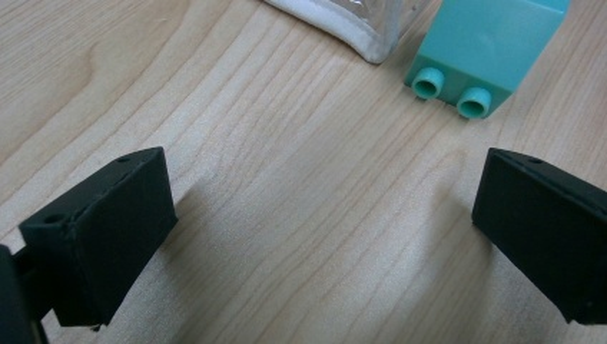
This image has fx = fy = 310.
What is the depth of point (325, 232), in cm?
9.3
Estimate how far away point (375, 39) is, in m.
0.12
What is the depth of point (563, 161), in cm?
10.3
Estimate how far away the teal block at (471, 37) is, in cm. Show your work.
Physical size ≈ 3.2 cm
Edge pixels: (435, 19), (531, 68)
Size in pixels = √((531 − 435)² + (68 − 19)²) = 108 px
Depth = focal length × physical size / size in pixels = 310 × 3.2 / 108 = 9.2 cm
